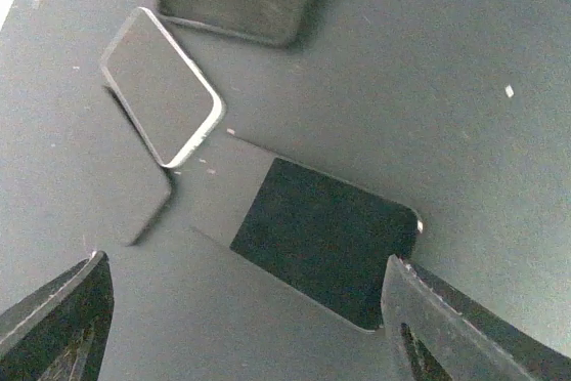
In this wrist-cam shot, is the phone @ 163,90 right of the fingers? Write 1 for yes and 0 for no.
0
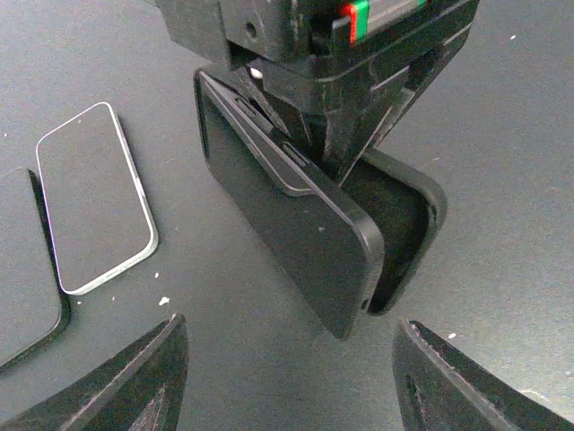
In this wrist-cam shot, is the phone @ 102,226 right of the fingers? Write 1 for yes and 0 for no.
0
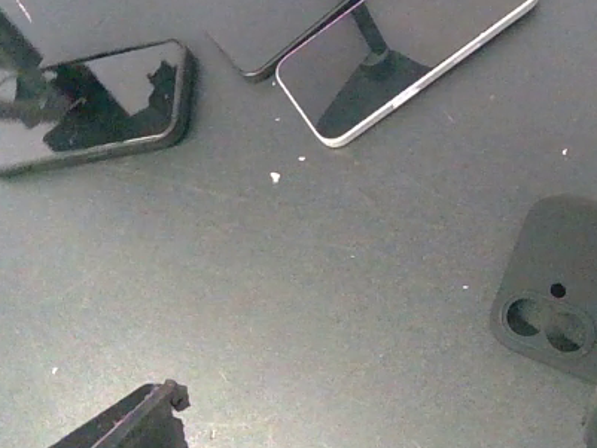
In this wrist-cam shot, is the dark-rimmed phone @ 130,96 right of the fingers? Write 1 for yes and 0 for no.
0
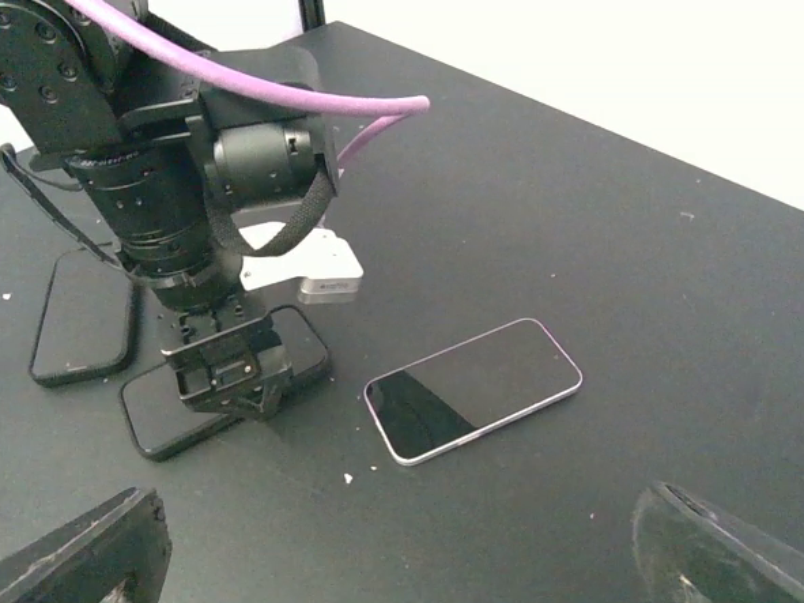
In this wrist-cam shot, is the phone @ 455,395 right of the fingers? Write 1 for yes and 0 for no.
1
